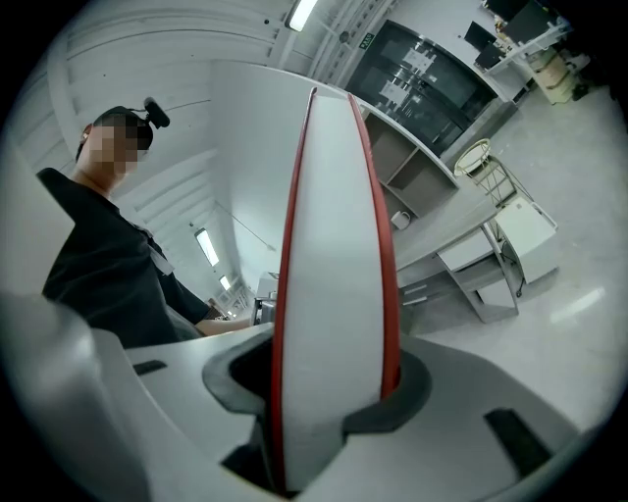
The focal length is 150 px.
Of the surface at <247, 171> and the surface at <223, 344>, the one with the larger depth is the surface at <247, 171>.
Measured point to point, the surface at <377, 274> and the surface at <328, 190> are 0.05 m apart.
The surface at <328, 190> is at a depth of 0.08 m.
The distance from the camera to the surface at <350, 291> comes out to 0.07 m.
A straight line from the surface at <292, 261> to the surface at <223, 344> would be 0.06 m long.
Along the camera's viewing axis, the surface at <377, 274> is 0.07 m out.
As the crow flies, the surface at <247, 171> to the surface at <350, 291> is 1.73 m.
